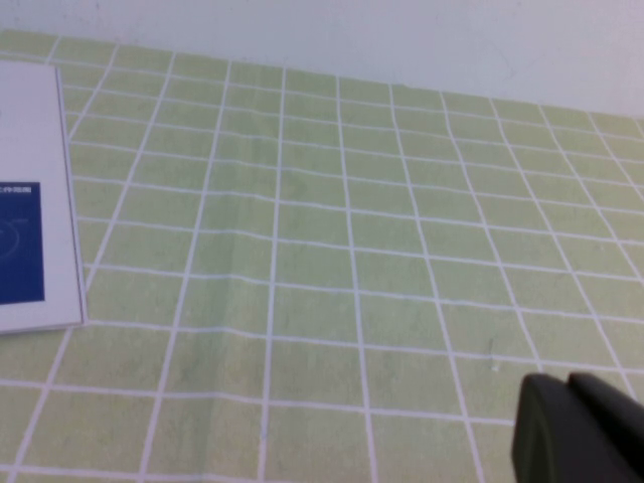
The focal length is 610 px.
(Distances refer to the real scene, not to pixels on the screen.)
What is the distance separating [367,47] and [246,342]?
34.8 centimetres

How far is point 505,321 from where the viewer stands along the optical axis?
0.359m

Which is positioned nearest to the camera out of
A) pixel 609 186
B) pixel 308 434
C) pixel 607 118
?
pixel 308 434

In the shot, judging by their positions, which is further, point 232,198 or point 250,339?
point 232,198

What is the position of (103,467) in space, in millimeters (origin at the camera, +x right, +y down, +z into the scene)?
(-89, 87, 253)

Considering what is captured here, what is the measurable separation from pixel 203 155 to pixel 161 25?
178 mm

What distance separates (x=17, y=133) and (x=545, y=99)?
0.463 meters

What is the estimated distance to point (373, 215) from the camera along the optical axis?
0.418 m

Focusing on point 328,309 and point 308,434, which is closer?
point 308,434

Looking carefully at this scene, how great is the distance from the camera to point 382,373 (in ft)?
1.031

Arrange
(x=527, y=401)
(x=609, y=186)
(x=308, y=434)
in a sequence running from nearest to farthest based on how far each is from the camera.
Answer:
(x=527, y=401) < (x=308, y=434) < (x=609, y=186)

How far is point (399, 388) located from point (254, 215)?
0.499 feet

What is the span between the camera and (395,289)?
36.5 centimetres

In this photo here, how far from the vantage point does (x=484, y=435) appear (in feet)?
0.972

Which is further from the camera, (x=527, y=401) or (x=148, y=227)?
(x=148, y=227)

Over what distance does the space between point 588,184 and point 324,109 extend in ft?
0.738

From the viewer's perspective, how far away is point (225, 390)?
29.0 cm

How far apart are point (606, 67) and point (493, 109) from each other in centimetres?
11.1

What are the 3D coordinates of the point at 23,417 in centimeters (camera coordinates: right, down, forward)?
(-12.7, 7.0, 26.4)

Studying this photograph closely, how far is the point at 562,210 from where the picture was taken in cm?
46.1

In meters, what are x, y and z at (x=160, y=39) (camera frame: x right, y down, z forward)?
(-0.143, -0.193, 0.552)

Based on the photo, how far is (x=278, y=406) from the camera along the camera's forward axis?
0.947ft

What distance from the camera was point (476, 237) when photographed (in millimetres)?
418
